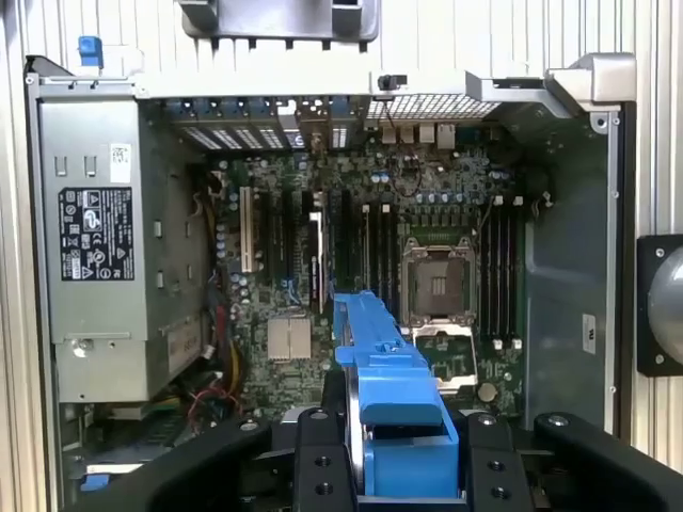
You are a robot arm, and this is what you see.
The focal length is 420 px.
Prompt: Need the grey power box near x=126, y=245's length.
1. 13.1 cm 2. 20.7 cm
Response: 2.

Prompt: Judging from the image, how far is the grey power box near x=126, y=245 from the motherboard near x=411, y=223?
1. 14.5 cm 2. 26.9 cm 3. 7.8 cm
Response: 2.

